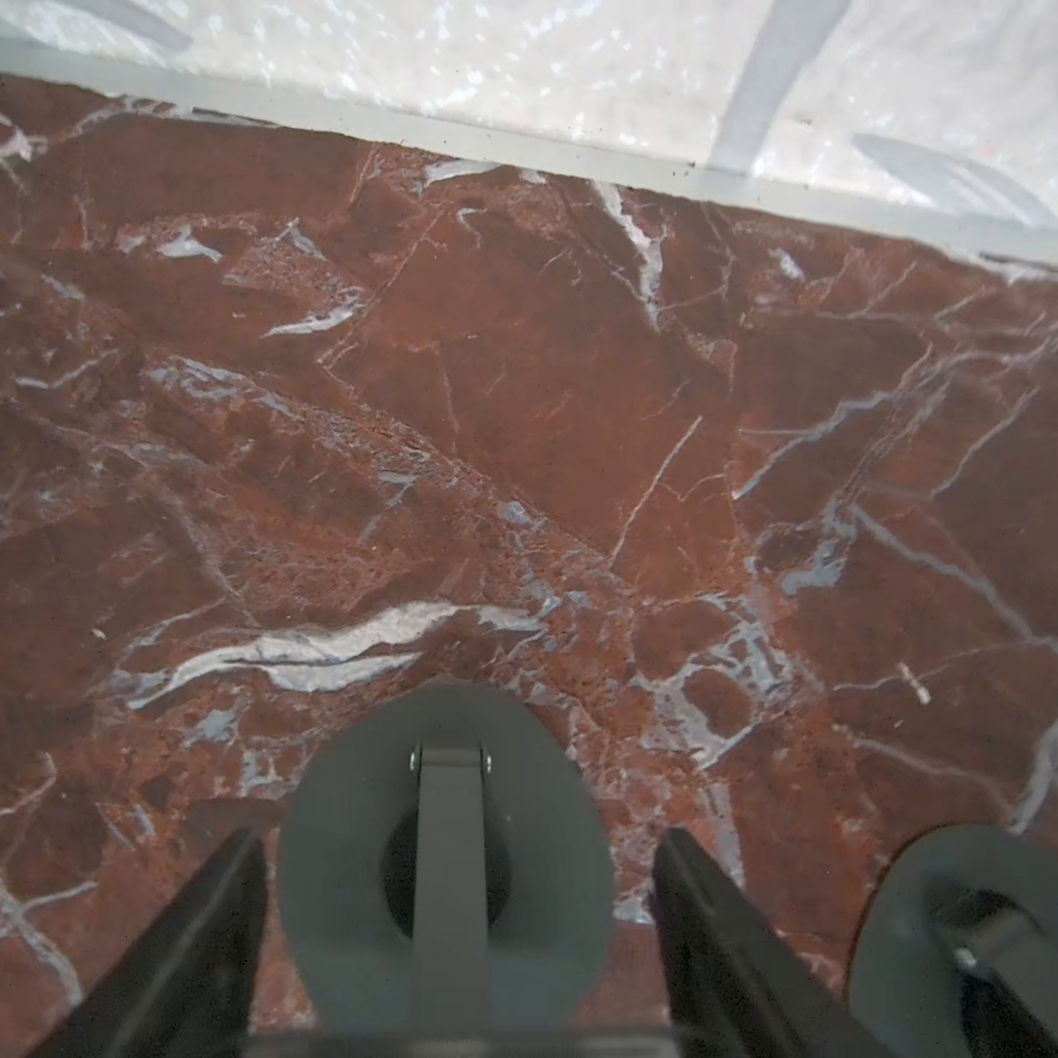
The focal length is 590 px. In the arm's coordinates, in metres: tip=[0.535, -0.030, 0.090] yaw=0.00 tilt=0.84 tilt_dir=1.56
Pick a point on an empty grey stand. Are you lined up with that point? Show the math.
Empty grey stand: pixel (350, 852)
Spot straight below the gripper: (457, 822)
Gap right in the image: about -0.028 m
Gap up in the image: about -0.005 m
Image right, in the arm's axes = (cos(yaw), sin(yaw)) = (cos(0.00), sin(0.00)) = (1.000, 0.000)
Image up, in the arm's axes = (-sin(yaw), cos(yaw)) = (0.000, 1.000)
Move = gap right * image right + gap up * image up = -0.028 * (1.000, 0.000) + (-0.005) * (0.000, 1.000) = (-0.028, -0.005) m
Goal = tip + move = (0.535, -0.030) + (-0.028, -0.005) = (0.507, -0.035) m
Length of the move = sqrt((-0.028)^2 + (-0.005)^2) = 0.028 m
Lined up (within 0.02 m)? 0.028 >= 0.02, so no
